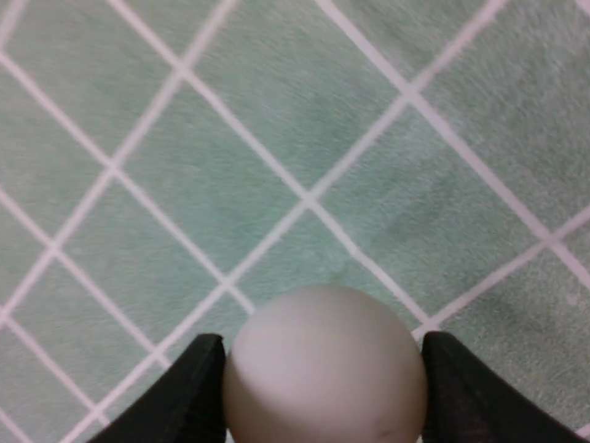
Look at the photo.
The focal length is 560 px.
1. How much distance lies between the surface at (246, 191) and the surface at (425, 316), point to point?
56 mm
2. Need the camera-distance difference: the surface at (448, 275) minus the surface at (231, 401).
34 mm
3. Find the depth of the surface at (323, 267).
144 mm
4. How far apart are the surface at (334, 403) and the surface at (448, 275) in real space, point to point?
53 mm
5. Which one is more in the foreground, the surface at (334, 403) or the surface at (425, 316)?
the surface at (334, 403)
